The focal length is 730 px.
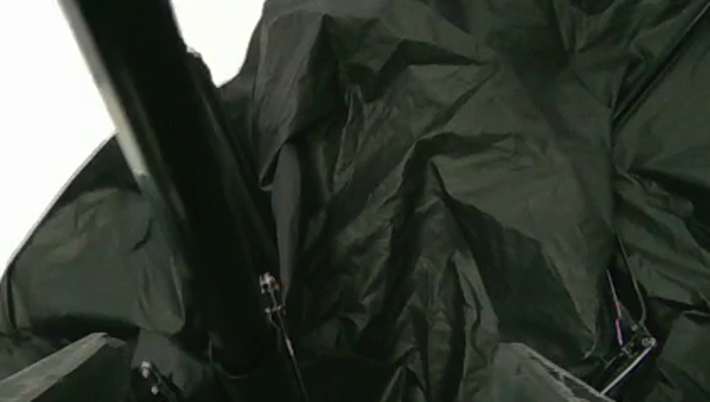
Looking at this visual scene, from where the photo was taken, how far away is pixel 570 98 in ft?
1.243

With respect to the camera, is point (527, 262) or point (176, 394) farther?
point (527, 262)

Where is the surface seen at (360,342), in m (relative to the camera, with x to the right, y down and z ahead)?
(0.002, 0.062, 0.318)

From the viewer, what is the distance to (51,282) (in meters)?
0.382

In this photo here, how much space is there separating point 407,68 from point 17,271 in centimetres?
23.8

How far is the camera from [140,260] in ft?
1.208

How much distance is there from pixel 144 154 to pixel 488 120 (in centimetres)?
24.3

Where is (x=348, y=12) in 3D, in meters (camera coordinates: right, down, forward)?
(-0.003, -0.085, 0.342)

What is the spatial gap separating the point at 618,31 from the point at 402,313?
0.642 ft

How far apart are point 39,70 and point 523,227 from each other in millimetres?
387

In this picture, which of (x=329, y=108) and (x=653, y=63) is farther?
(x=653, y=63)

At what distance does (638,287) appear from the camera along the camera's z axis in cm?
30.0

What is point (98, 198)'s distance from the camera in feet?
1.335

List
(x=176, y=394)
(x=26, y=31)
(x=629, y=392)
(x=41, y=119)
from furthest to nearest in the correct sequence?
(x=26, y=31) > (x=41, y=119) > (x=629, y=392) > (x=176, y=394)

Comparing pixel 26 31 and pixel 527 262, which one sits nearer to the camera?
pixel 527 262

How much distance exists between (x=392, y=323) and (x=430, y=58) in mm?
119

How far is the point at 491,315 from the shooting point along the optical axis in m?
0.311

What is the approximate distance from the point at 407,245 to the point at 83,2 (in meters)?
0.257

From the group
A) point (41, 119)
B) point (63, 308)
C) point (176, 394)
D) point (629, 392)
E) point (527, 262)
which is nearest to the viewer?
point (176, 394)

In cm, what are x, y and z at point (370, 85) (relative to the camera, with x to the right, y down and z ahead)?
(0.7, -5.2, 34.4)

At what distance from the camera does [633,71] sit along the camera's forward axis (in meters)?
0.386

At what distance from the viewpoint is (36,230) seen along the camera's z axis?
41.0cm

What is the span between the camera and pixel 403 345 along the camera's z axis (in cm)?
32.3
